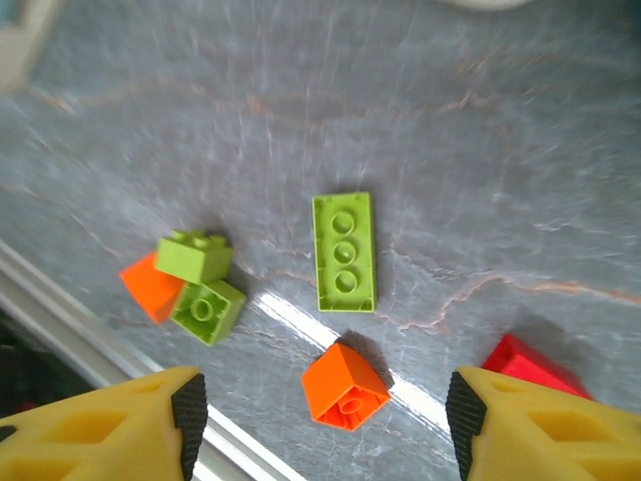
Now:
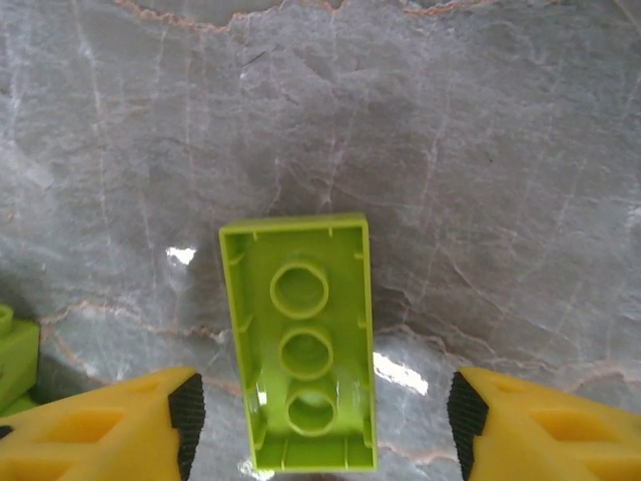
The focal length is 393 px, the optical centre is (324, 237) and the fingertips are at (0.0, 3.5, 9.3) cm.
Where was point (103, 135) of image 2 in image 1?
[271, 167]
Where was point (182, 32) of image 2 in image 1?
[304, 127]
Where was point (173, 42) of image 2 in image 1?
[301, 130]
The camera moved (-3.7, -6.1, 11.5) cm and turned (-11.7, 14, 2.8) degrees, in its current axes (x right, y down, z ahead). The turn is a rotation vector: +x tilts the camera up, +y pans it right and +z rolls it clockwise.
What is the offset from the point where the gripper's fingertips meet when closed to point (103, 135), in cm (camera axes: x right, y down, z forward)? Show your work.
In image 1: (271, 167)
Lens distortion: small
Corrected for the turn = (271, 167) rotated by (11.7, -14, -2.8) degrees = (155, 77)
Shift in y = 77 - 135 = -58 px
Pixels from centre = 77 - 237 = -160 px
Depth = (focal length · move down - pixels from centre · move ahead) / shift = (393 · (-6.1) - (-160) · 11.5) / (-58) = (-2397.3 - (-1840)) / (-58) = -557.3 / (-58) = 9.6 cm
Right of the camera = (x - centre x) · depth / focal length = (103 - 324) · 9.6 / 393 = -5.4 cm
Down from the camera = (y - centre y) · depth / focal length = (135 - 237) · 9.6 / 393 = -2.5 cm
Offset = (right, down, depth) - fingertips = (-5.4, -2.5, 9.6) - (0.0, 3.5, 9.3) = (-5.4, -6.0, 0.3) cm
Is that point where the fingertips would close? no
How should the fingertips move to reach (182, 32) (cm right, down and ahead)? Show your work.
In image 1: (304, 127)
Lens distortion: small
Corrected for the turn = (304, 127) rotated by (11.7, -14, -2.8) degrees = (190, 29)
Shift in x = 190 - 182 = 8 px, too small to triangulate
Estimated depth ≈ 8.7 cm
Right of the camera = (x - centre x) · depth / focal length = (182 - 324) · 8.7 / 393 = -3.1 cm
Down from the camera = (y - centre y) · depth / focal length = (32 - 237) · 8.7 / 393 = -4.5 cm
Offset = (right, down, depth) - fingertips = (-3.1, -4.5, 8.7) - (0.0, 3.5, 9.3) = (-3.1, -8.0, -0.6) cm
Is that point where the fingertips would close? no
